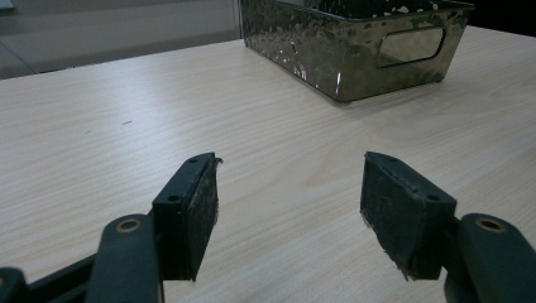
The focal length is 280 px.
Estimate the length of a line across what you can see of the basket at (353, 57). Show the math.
Real size ≈ 24.7 cm
Edges: (255, 51), (455, 51)
Apparent size = 455 - 255 = 200 px
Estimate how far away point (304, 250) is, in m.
0.146
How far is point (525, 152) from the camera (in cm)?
21.7
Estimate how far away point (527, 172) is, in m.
0.198
